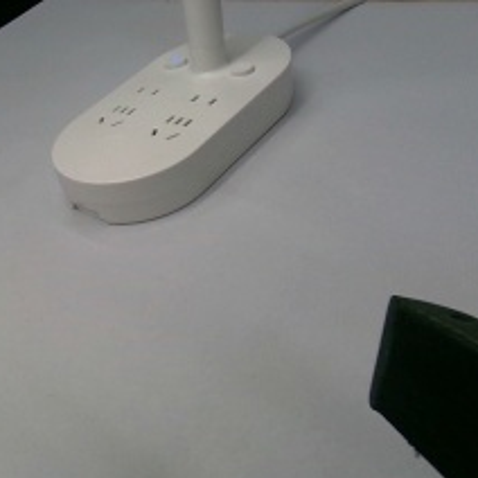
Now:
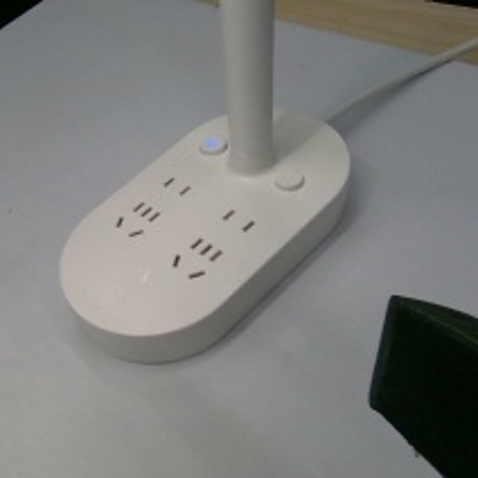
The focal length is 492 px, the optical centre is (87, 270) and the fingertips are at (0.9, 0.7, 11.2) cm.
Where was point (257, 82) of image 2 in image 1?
out of view
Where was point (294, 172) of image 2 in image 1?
[246, 63]
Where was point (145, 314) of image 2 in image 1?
[131, 167]
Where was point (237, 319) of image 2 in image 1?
[214, 175]
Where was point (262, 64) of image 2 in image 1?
out of view
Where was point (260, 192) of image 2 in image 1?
[219, 81]
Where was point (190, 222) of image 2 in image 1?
[162, 108]
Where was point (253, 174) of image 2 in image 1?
[212, 70]
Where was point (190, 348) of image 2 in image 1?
[175, 198]
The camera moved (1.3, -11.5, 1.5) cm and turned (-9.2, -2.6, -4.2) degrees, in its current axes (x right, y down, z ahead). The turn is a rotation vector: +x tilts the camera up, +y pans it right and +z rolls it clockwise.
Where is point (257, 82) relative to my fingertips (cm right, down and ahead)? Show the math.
Match in image 1: out of view, so can't triangulate
Depth by eye ≈ 22.4 cm
Right of the camera = (x − centre x) × depth / focal length = (257 − 87) × 22.4 / 492 = 7.7 cm
Down from the camera = (y − centre y) × depth / focal length = (82 − 270) × 22.4 / 492 = -8.6 cm
Offset = (right, down, depth) − fingertips = (7.7, -8.6, 22.4) − (0.9, 0.7, 11.2) = (6.8, -9.3, 11.2) cm
Is that point where the fingertips would close? no
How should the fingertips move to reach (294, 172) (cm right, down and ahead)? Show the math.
Match in image 1: (246, 63)
Lens distortion: small
Corrected for the turn = (246, 63) rotated by (9.2, 2.6, 4.2) degrees = (305, -27)
Parallax in y = -27 − 172 = -199 px
Pixels from centre = -27 − 270 = -297 px
Depth = (focal length × move down − pixels from centre × move ahead) / parallax = (492 × (-11.5) − (-297) × 1.5) / (-199) = (-5658 − (-445.5)) / (-199) = -5212.5 / (-199) = 26.2 cm
Right of the camera = (x − centre x) × depth / focal length = (294 − 87) × 26.2 / 492 = 11.0 cm
Down from the camera = (y − centre y) × depth / focal length = (172 − 270) × 26.2 / 492 = -5.2 cm
Offset = (right, down, depth) − fingertips = (11.0, -5.2, 26.2) − (0.9, 0.7, 11.2) = (10.1, -5.9, 15.0) cm
Is that point where the fingertips would close? no
